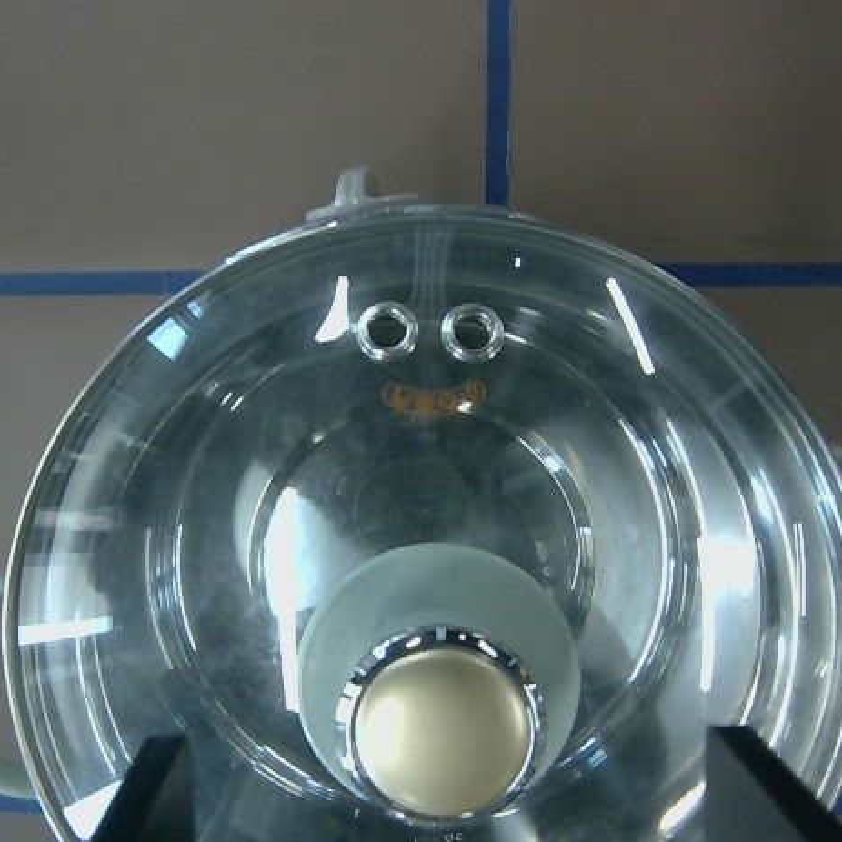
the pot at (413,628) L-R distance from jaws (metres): left 0.004
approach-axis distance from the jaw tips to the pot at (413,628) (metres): 0.030
